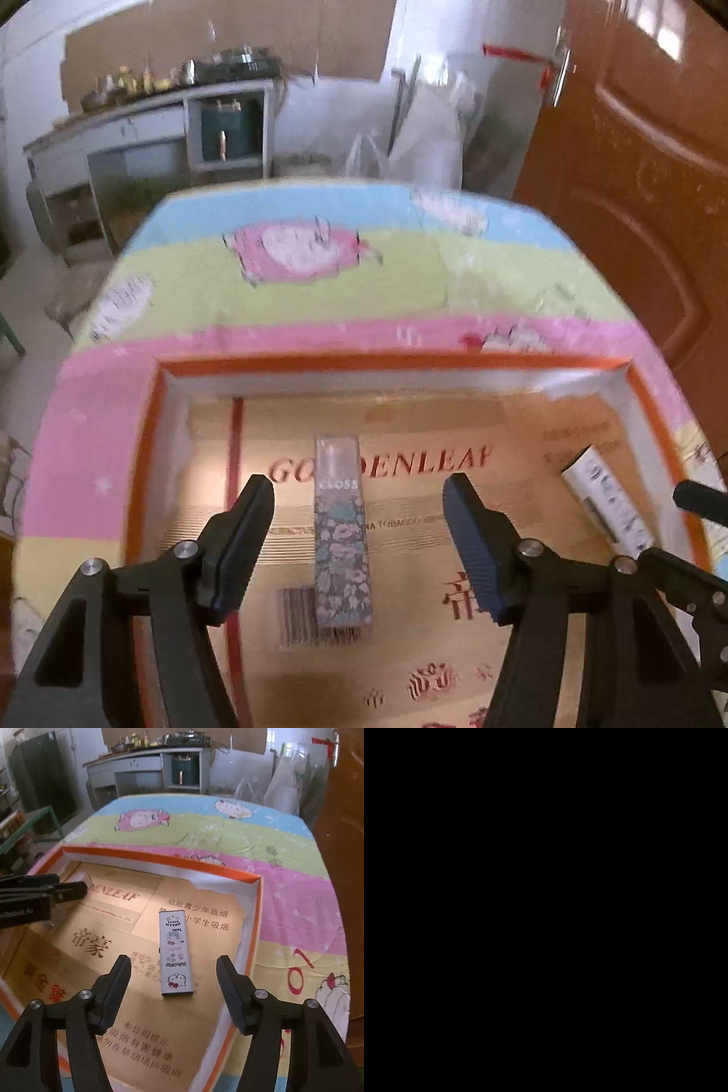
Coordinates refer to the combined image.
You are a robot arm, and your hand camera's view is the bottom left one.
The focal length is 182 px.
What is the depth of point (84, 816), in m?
2.033
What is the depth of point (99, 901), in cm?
20.4
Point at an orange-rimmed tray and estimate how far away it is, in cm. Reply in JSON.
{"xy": [254, 898], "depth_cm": 17.1}
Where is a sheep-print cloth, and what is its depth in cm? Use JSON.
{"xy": [207, 833], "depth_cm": 28.1}
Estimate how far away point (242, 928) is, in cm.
16.9
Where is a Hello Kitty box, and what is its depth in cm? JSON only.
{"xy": [175, 954], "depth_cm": 14.7}
